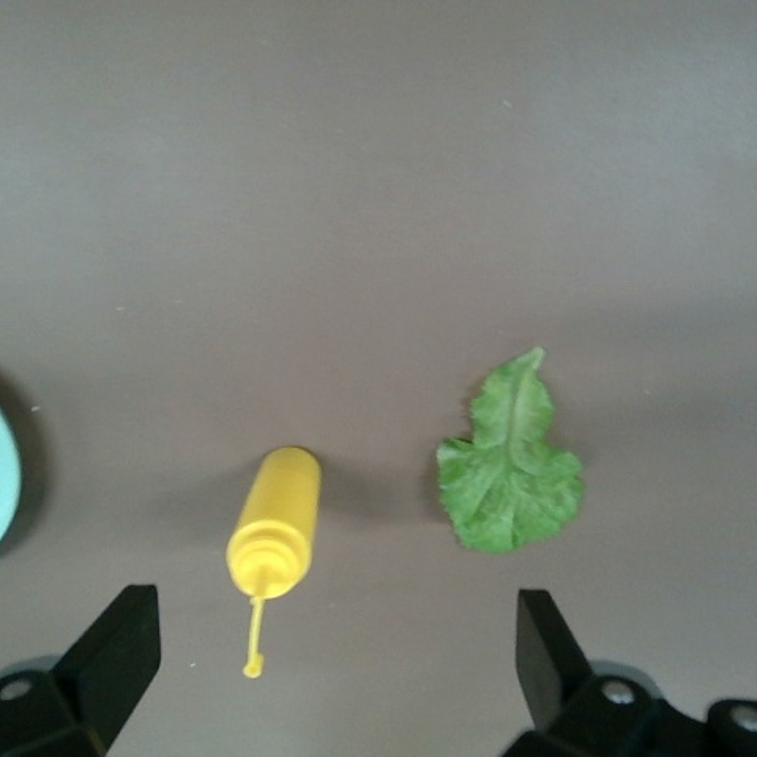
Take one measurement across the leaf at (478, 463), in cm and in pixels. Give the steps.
True size ≈ 8.8 cm
Edges: (439, 477), (546, 441)
Apparent size = √((546 − 439)² + (477 − 441)²) = 113 px
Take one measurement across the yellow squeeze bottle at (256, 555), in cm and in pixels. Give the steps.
True size ≈ 4.8 cm
Edges: (229, 544), (305, 575)
Apparent size = √((305 − 229)² + (575 − 544)²) = 82 px
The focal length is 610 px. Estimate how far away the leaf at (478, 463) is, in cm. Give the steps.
Depth = focal length × true size / apparent size = 610 × 8.8 / 113 = 47.5 cm
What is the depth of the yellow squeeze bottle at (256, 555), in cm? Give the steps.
Depth = focal length × true size / apparent size = 610 × 4.8 / 82 = 35.7 cm
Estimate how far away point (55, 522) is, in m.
0.492
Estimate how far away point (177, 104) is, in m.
0.421
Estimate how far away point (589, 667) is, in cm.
11.4
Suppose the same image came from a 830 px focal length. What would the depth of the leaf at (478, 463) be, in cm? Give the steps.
Depth = focal length × true size / apparent size = 830 × 8.8 / 113 = 64.6 cm
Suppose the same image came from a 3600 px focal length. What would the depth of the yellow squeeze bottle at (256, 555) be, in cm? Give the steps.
Depth = focal length × true size / apparent size = 3600 × 4.8 / 82 = 210.7 cm
